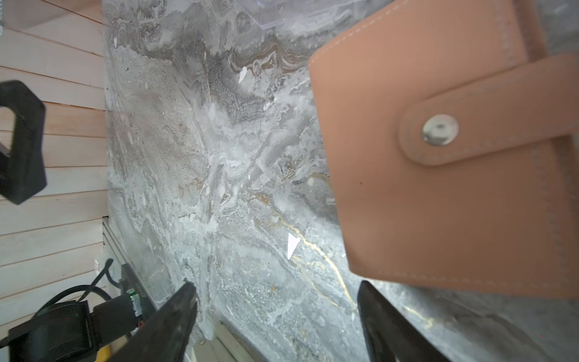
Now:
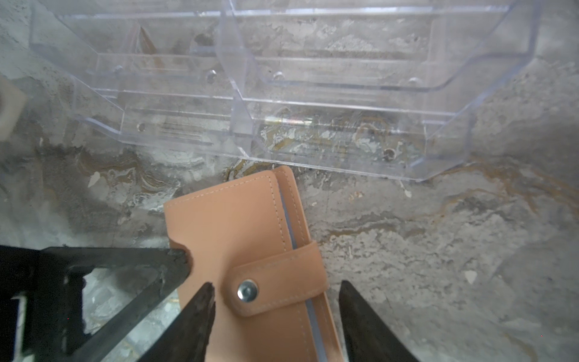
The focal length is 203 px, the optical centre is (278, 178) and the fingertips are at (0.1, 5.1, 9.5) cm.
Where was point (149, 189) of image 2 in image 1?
[289, 68]
